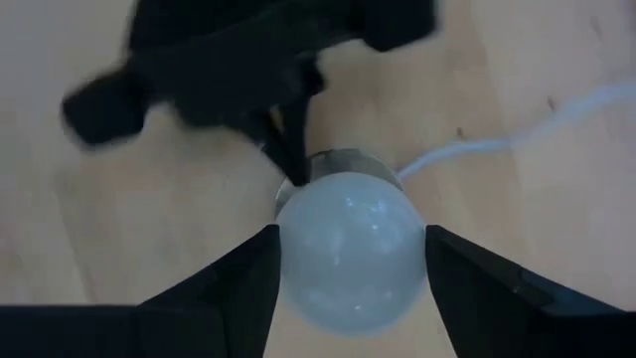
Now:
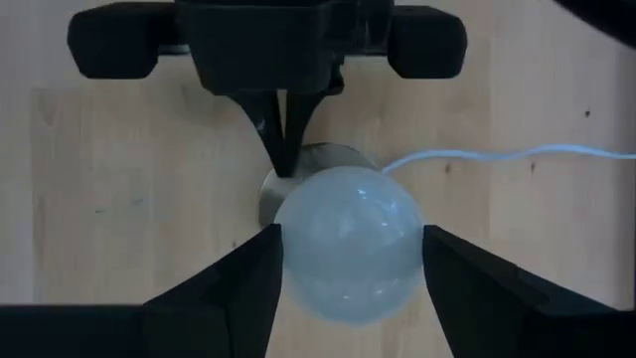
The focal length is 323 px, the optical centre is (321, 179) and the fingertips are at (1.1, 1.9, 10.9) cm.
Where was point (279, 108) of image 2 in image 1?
[275, 123]
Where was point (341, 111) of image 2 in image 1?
[337, 112]
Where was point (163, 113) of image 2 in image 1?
[172, 160]
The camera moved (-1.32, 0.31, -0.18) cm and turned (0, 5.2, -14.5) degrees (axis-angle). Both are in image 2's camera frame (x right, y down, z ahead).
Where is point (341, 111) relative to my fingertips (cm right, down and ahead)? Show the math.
Match in image 1: (337, 112)
Lens distortion: small
With the camera's turn undone = (337, 112) rotated by (0, -5.2, 14.5) degrees = (324, 115)
Parallax in x = 324 - 341 = -17 px
Pixels from centre = 324 - 321 = 3 px
Depth = (focal length * move right - pixels from centre * move ahead) / parallax = (323 * (-1.32) - 3 * (-0.18)) / (-17) = (-426.36 - (-0.54)) / (-17) = -425.82 / (-17) = 25.0 cm
Right of the camera = (x - centre x) * depth / focal length = (341 - 321) * 25.0 / 323 = 1.5 cm
Down from the camera = (y - centre y) * depth / focal length = (111 - 179) * 25.0 / 323 = -5.3 cm
Offset = (right, down, depth) - fingertips = (1.5, -5.3, 25.0) - (1.1, 1.9, 10.9) = (0.4, -7.2, 14.1) cm
Is that point where the fingertips would close? no
